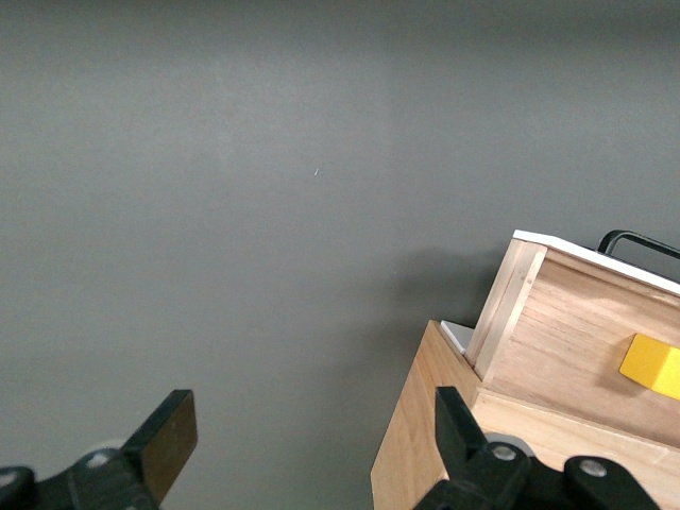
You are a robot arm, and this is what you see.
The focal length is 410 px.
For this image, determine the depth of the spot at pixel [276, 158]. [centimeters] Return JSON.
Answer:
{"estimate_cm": 53.3}
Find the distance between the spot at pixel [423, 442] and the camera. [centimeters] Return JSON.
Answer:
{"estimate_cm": 46.2}
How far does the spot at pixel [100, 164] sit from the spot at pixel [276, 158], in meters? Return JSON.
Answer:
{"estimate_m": 0.230}
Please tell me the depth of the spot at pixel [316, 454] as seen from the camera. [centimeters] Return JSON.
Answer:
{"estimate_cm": 61.6}
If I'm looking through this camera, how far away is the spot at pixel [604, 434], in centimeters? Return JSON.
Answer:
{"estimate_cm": 37.7}
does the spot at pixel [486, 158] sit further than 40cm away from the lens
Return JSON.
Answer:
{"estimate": true}
